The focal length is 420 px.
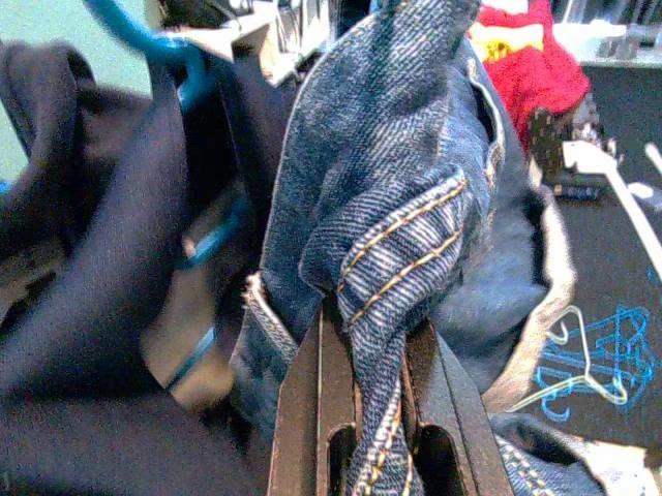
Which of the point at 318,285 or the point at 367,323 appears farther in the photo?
the point at 318,285

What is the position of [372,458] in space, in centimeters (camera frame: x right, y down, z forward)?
(0.7, 3.3, 6.5)

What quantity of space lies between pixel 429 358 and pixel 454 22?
61mm

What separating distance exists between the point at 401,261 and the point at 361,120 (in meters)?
0.030

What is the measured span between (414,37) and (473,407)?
0.066m

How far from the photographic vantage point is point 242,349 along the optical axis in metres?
0.132

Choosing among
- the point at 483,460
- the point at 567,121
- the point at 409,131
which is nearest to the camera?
the point at 483,460

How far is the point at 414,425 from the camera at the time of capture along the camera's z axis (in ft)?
0.221

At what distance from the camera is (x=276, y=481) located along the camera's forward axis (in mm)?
61

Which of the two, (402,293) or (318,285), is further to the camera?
(318,285)

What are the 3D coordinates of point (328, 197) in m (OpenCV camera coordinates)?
(0.000, -0.010, 0.094)

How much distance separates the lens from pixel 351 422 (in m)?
0.065

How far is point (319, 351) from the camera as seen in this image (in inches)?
3.03

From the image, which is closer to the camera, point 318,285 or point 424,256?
point 424,256

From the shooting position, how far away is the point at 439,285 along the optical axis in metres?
0.076

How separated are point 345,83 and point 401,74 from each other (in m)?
0.011

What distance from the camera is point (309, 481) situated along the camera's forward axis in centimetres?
6.0

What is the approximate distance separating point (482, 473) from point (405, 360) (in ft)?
0.069

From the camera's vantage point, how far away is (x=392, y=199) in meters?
0.076

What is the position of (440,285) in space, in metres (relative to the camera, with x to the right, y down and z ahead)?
(0.020, 0.008, 0.076)

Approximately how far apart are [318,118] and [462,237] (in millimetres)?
39

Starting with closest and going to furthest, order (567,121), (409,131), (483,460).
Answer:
1. (483,460)
2. (409,131)
3. (567,121)

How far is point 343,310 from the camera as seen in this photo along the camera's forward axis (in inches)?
2.95
